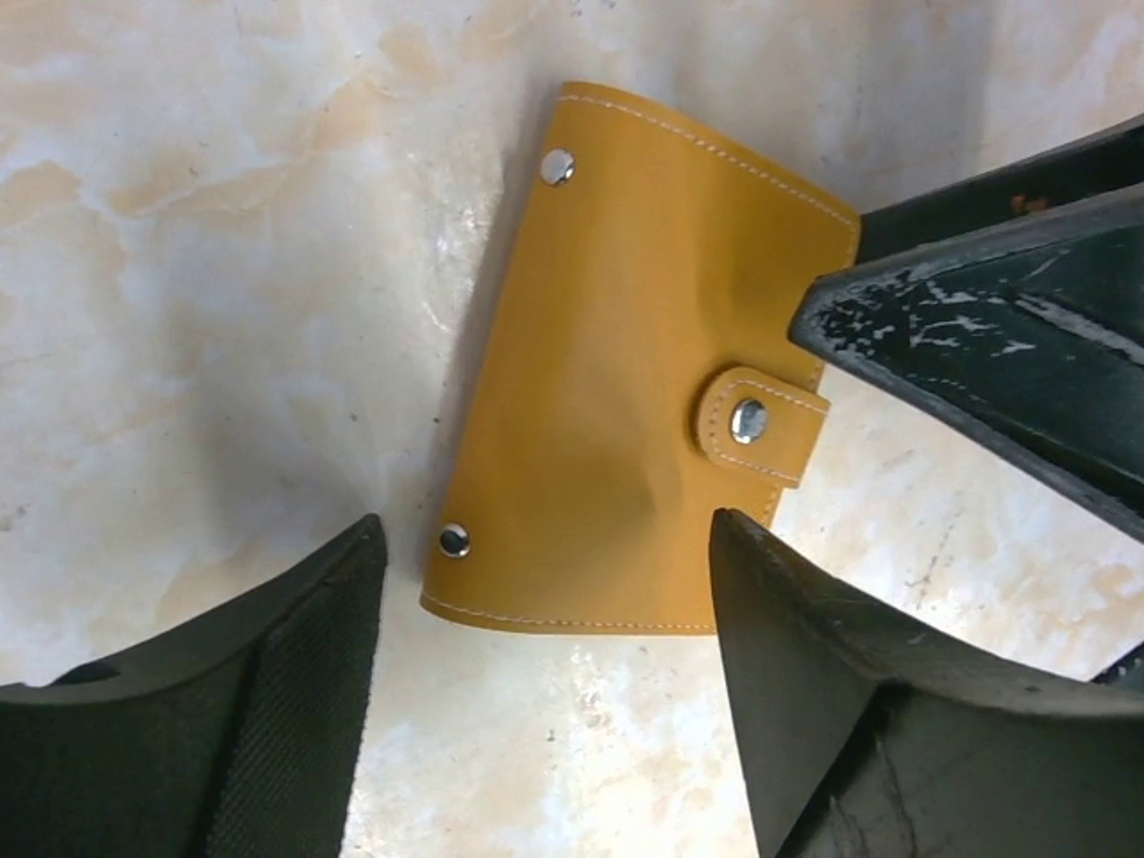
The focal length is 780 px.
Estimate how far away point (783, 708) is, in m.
0.102
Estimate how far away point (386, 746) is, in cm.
16.7
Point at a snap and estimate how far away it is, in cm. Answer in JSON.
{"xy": [748, 422], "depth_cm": 16.5}
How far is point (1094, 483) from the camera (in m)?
0.122
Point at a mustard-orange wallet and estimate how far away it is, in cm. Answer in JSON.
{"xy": [624, 360], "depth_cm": 15.1}
